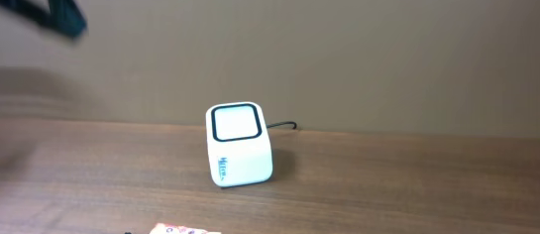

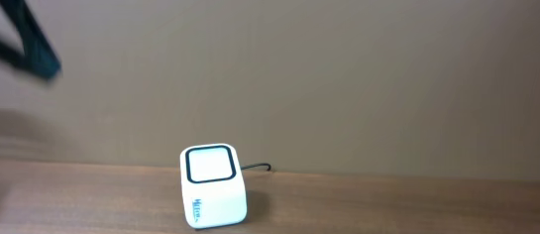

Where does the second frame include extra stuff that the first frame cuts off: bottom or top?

top

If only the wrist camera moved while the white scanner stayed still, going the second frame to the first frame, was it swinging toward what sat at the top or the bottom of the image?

the bottom

